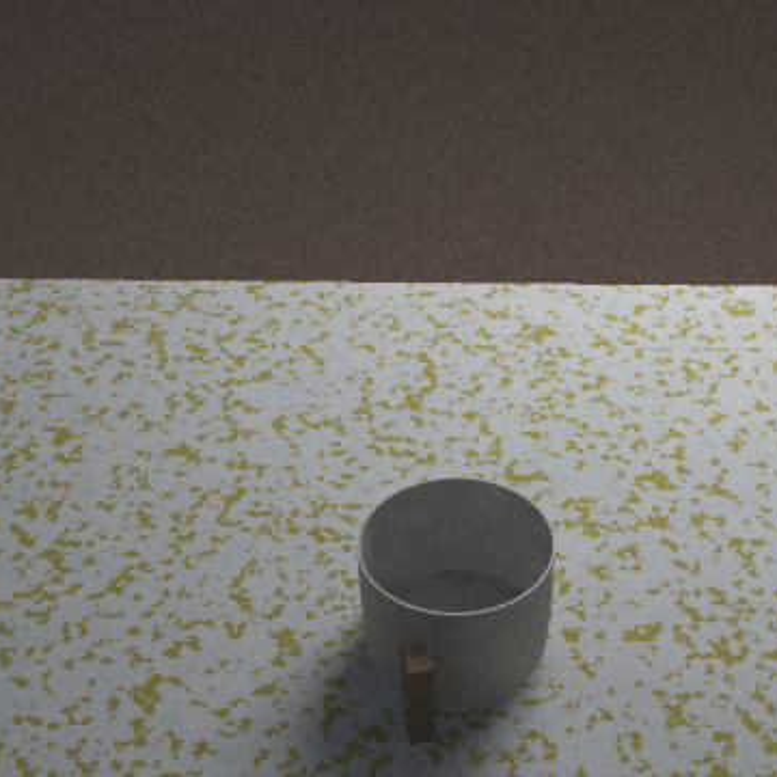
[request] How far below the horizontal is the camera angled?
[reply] 38 degrees
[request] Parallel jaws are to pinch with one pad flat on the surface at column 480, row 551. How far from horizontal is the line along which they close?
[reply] 4 degrees
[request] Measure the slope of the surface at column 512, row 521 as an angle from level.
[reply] 89 degrees
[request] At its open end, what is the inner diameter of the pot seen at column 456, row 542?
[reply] 5 in
